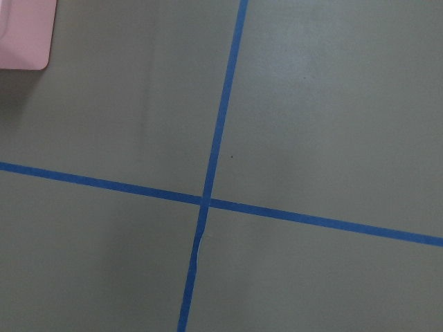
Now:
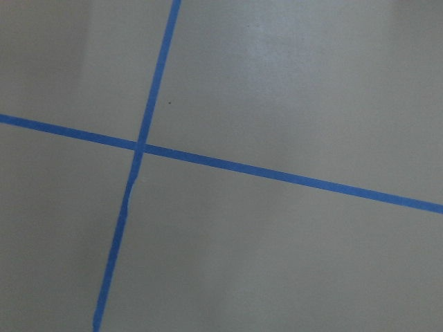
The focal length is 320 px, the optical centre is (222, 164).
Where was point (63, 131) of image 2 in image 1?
[130, 189]
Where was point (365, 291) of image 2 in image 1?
out of view
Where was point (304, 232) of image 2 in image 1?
[374, 281]
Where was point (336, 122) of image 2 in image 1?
[398, 168]
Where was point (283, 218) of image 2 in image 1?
[352, 268]
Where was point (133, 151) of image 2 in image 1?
[199, 206]
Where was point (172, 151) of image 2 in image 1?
[237, 204]
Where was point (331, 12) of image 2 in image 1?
[386, 59]
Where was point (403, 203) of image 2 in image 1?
out of view
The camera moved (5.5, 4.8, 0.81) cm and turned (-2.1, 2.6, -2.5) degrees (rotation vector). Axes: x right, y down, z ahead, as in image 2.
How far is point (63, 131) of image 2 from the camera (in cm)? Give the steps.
Match in image 1: (130, 189)
Lens distortion: small
Corrected for the turn = (130, 189) rotated by (2.1, -2.6, 2.5) degrees = (113, 173)
Shift in x = 113 − 63 = 50 px
Pixels from centre = 113 − 222 = -109 px
Depth = (focal length × move right − pixels from centre × move ahead) ÷ shift = (320 × 5.5 − (-109) × 0.81) ÷ 50 = (1760 − (-88.29)) ÷ 50 = 1848.29 ÷ 50 = 37.0 cm
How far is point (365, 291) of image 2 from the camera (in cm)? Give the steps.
Match in image 1: out of view, so can't triangulate
Estimated depth ≈ 35.5 cm
